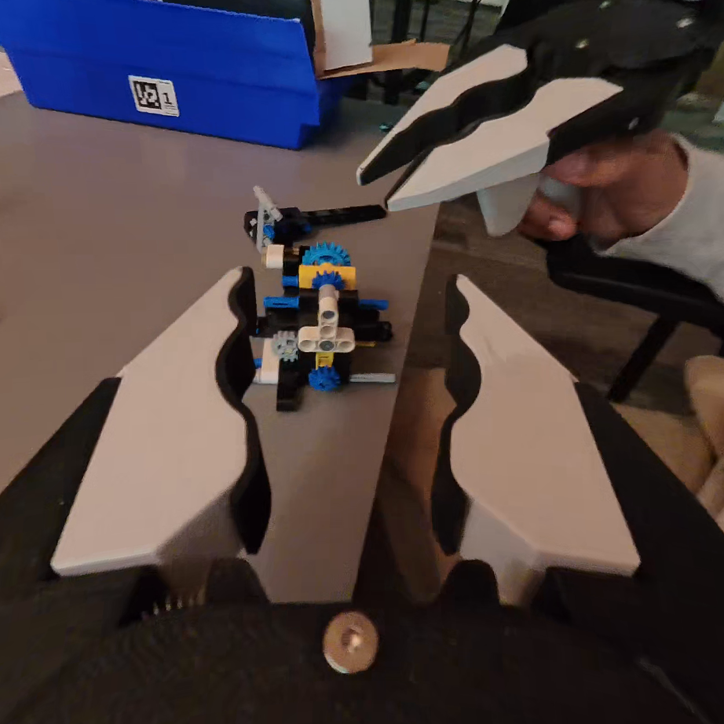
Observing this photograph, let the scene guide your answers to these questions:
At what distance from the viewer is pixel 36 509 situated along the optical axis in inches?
2.73

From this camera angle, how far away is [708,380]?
0.949 ft

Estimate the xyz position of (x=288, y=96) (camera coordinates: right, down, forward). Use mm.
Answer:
(-62, -223, 372)

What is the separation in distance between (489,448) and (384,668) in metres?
0.038

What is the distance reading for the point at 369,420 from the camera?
214 mm

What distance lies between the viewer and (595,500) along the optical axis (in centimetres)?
7.2

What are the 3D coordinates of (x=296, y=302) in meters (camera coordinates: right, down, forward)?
(-0.030, -0.028, 0.208)

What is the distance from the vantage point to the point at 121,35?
1.168 ft

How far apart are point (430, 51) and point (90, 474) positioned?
0.498 m

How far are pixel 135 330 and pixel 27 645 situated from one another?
0.204m

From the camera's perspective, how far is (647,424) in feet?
0.876

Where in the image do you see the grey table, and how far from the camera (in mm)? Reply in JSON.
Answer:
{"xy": [44, 225], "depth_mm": 293}

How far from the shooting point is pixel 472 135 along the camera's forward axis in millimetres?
177

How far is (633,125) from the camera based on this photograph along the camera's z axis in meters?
0.179
